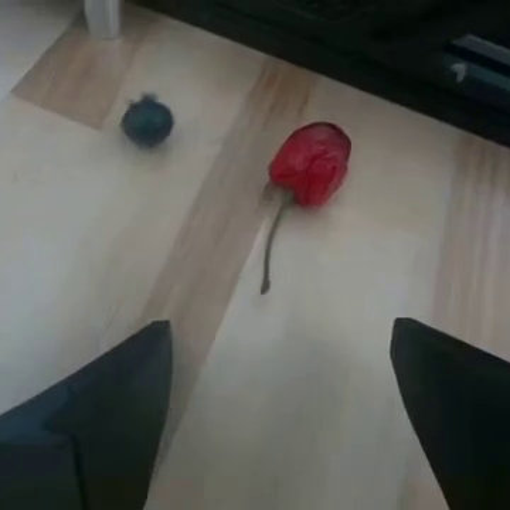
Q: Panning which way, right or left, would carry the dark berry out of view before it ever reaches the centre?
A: Right.
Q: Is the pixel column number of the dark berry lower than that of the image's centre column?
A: Yes.
